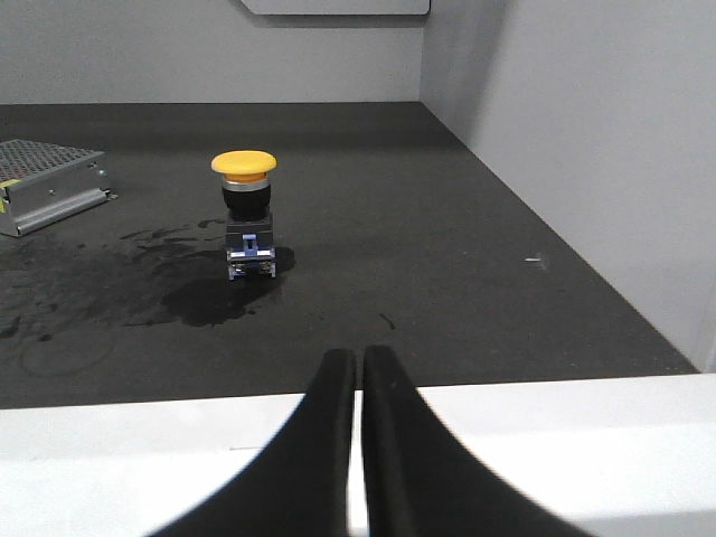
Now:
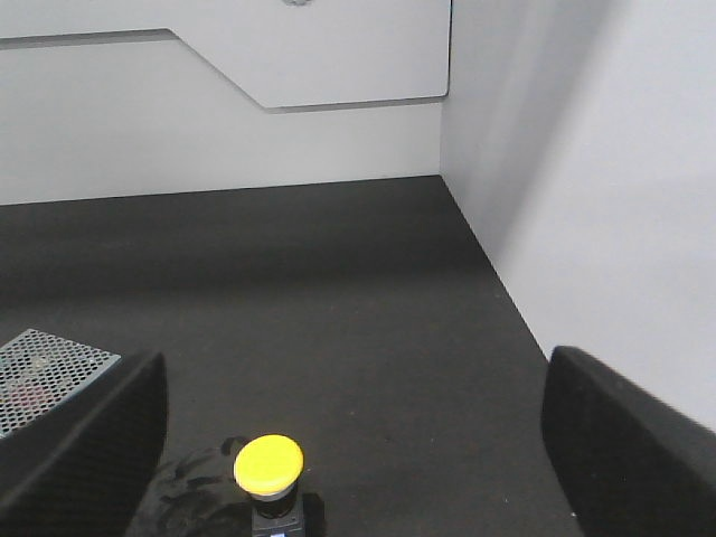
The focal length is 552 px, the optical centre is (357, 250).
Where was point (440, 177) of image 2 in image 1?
[420, 102]
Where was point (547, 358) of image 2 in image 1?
[511, 188]
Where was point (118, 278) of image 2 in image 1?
[104, 142]
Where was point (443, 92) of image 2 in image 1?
[425, 10]
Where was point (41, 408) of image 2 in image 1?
[26, 174]
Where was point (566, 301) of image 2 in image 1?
[529, 116]
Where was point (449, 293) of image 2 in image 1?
[422, 158]
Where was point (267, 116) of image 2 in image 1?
[258, 29]
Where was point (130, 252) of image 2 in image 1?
[117, 130]
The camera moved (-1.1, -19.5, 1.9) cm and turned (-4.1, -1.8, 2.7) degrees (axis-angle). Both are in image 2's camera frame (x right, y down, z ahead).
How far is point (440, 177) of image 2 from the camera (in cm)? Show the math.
Match in image 1: (420, 102)
Lens distortion: small
With the camera's turn undone = (420, 102) rotated by (4.1, 1.8, -2.7) degrees = (431, 55)
Parallax in y = 55 - 177 = -122 px
Pixels from centre = 55 - 250 = -195 px
Depth = (focal length * move down - pixels from centre * move ahead) / parallax = (552 * (-19.5) - (-195) * 1.9) / (-122) = (-10764 - (-370.5)) / (-122) = -10393.5 / (-122) = 85.2 cm
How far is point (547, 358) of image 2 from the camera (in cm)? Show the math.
Match in image 1: (511, 188)
Lens distortion: small
With the camera's turn undone = (511, 188) rotated by (4.1, 1.8, -2.7) degrees = (528, 139)
Parallax in y = 139 - 358 = -219 px
Pixels from centre = 139 - 250 = -111 px
Depth = (focal length * move down - pixels from centre * move ahead) / parallax = (552 * (-19.5) - (-111) * 1.9) / (-219) = (-10764 - (-210.9)) / (-219) = -10553.1 / (-219) = 48.2 cm
